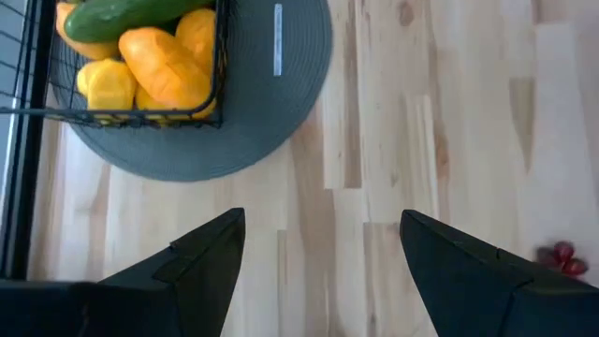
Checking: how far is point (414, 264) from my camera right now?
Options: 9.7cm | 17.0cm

9.7cm

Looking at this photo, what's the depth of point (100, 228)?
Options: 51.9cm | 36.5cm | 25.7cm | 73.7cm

36.5cm

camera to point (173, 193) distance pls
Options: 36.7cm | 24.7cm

36.7cm

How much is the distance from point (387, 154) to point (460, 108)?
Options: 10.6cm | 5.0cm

10.6cm

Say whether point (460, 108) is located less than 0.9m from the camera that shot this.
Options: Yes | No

Yes

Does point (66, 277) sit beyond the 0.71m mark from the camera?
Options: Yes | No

No

